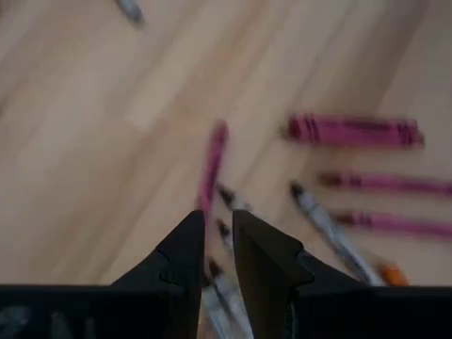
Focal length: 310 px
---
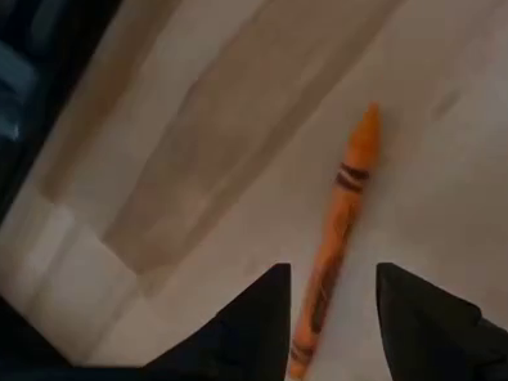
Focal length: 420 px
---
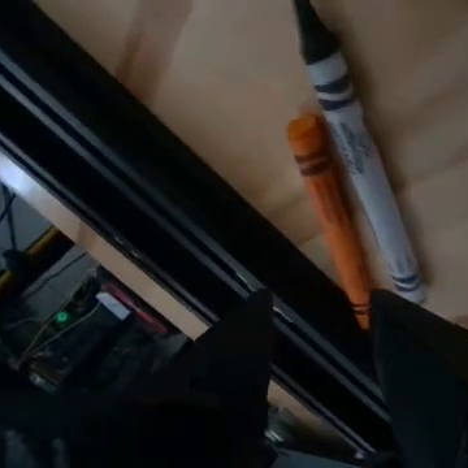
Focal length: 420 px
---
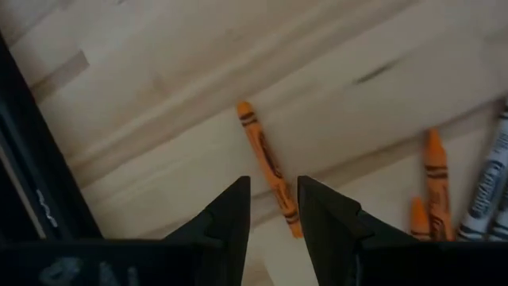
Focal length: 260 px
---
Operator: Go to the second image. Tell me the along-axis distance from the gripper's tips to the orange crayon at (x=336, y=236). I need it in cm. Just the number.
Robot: 1.8
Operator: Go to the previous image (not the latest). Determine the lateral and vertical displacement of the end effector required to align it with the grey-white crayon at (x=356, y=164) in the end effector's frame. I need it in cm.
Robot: 0.6 to the right, 3.7 up
